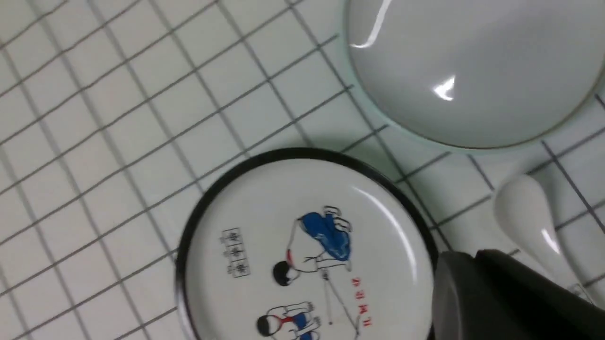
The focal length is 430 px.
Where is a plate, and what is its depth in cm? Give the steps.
Location: (307, 250)
Opposite edges: (180, 244), (434, 244)
Size in the image = 434 - 180 = 254 px
Actual size: about 17.9 cm
Distance = focal length * actual size / size in the image = 430 * 17.9 / 254 = 30.3 cm
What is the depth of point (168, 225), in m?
0.340
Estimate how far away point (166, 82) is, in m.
0.349
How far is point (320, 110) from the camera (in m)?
0.327
